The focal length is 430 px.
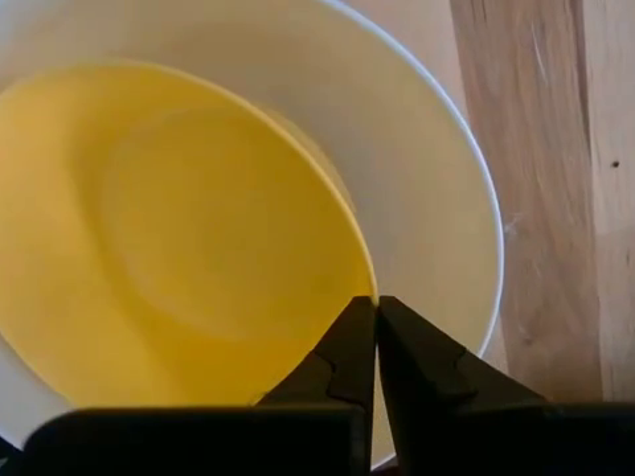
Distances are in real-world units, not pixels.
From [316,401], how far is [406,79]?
0.387 feet

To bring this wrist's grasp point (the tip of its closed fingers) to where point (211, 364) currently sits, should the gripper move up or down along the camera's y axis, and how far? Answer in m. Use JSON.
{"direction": "down", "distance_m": 0.025}

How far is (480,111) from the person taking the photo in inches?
6.23

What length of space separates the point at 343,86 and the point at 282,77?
2.1cm

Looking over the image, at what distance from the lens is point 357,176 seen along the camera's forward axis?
160 millimetres

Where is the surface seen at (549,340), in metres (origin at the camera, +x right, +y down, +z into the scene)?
(0.109, 0.048, 0.196)

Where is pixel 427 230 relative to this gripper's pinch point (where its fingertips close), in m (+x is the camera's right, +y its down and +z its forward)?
(0.026, -0.022, 0.054)

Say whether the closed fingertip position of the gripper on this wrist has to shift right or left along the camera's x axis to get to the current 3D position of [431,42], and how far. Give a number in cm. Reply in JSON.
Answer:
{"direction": "right", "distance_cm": 2.4}

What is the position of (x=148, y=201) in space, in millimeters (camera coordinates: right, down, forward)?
(-58, -13, 152)

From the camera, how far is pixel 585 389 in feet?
0.68

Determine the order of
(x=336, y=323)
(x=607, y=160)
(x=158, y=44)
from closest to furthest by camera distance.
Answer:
(x=336, y=323)
(x=158, y=44)
(x=607, y=160)

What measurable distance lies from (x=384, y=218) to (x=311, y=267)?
0.04 meters

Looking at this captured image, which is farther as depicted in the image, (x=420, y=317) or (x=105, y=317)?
(x=105, y=317)

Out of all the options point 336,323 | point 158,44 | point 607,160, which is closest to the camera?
point 336,323

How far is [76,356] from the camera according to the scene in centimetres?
15.1

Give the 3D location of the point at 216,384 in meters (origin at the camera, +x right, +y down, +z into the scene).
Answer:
(-0.034, 0.050, 0.148)

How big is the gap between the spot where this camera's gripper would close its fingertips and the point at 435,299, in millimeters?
67

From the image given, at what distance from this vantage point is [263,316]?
6.16 inches

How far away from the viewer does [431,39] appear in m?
0.15

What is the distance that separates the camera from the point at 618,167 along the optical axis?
0.17 meters

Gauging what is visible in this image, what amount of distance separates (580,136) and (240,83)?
0.13 meters

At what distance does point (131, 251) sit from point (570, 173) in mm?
170

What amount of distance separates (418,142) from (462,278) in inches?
2.15

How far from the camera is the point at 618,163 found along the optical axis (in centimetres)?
16.5

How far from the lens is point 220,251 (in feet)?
0.51

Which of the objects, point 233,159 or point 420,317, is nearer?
point 420,317

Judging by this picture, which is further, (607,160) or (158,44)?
(607,160)
